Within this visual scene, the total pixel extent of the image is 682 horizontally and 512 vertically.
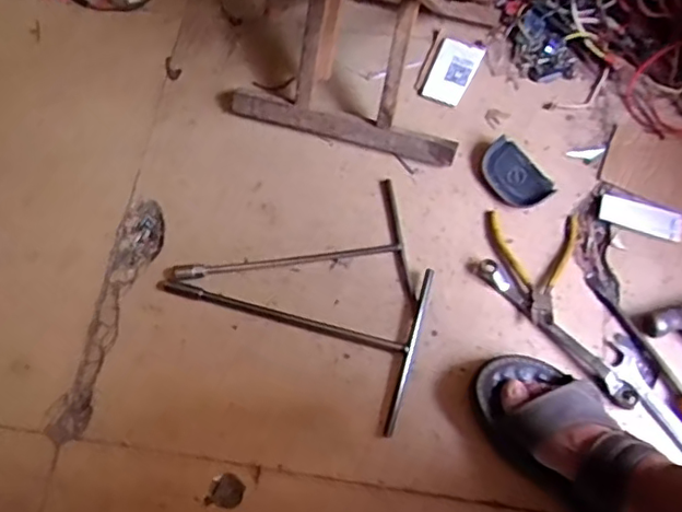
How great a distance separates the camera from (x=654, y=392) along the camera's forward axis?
2.430 ft

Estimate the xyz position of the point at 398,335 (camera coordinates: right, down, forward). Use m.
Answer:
(0.067, 0.092, 0.751)

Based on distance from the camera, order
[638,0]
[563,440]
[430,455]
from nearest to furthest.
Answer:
[563,440]
[430,455]
[638,0]

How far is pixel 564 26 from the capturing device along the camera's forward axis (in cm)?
94.3

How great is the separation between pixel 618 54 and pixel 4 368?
36.29 inches

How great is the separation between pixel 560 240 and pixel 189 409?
0.508 meters

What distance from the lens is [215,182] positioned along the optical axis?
0.830 m

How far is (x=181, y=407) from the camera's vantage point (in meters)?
0.738

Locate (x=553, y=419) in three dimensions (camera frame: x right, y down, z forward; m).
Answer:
(0.220, 0.169, 0.668)

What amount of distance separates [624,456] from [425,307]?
0.265 meters

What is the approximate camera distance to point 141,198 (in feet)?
2.750

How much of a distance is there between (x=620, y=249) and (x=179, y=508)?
61.0 centimetres

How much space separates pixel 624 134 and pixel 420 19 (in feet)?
1.083

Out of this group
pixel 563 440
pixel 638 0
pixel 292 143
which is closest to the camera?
pixel 563 440

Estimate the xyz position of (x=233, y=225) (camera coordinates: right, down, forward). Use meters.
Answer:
(-0.136, -0.038, 0.812)

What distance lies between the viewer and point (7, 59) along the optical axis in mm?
917

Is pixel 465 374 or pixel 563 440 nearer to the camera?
pixel 563 440

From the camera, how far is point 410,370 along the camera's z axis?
29.42 inches

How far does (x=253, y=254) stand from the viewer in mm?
796

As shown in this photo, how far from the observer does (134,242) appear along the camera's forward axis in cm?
81.5

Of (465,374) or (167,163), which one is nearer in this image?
(465,374)

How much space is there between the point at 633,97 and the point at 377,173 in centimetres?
39.6

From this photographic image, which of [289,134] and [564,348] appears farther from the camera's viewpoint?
[289,134]
